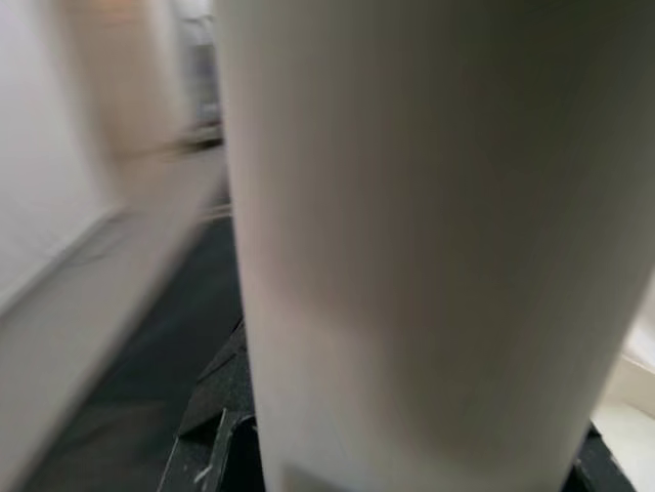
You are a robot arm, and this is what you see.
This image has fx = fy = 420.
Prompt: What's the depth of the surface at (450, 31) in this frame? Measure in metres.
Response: 0.040

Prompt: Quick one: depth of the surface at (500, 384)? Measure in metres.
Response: 0.055

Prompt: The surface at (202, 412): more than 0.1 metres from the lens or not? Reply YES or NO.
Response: NO

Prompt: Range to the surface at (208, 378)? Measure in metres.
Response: 0.068

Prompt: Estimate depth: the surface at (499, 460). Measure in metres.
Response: 0.063

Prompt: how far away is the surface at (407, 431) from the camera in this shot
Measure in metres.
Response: 0.061

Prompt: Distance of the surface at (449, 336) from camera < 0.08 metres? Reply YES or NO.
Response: YES

